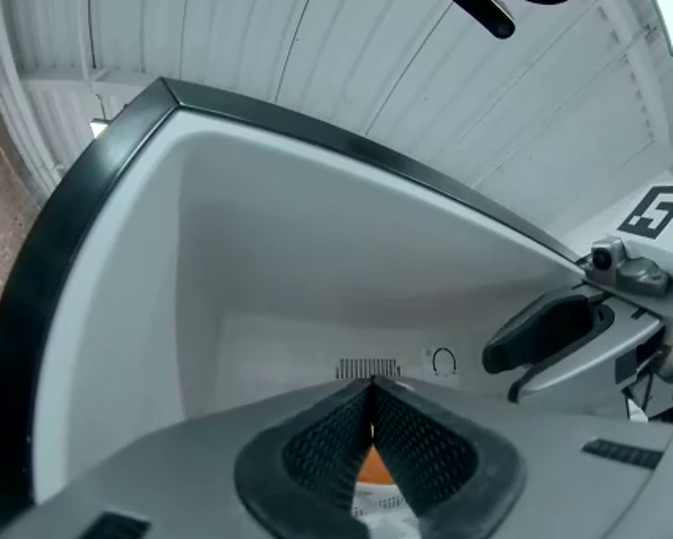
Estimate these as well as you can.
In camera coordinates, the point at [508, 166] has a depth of 71 inches.
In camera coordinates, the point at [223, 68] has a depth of 48 inches.
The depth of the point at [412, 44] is 42 inches.
